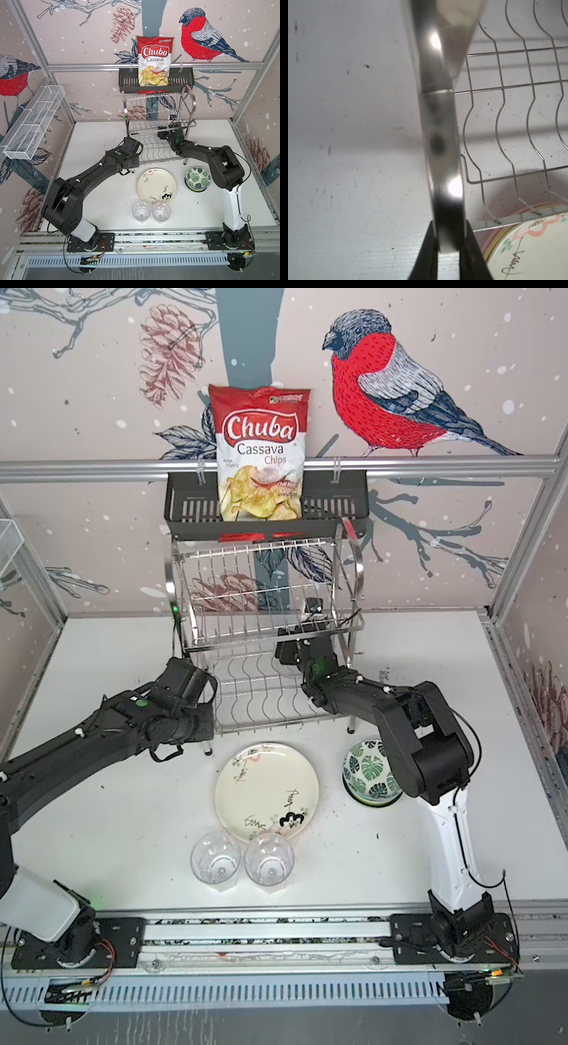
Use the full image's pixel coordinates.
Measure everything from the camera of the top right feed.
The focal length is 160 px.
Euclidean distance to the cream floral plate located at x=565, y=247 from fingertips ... 0.172 m.
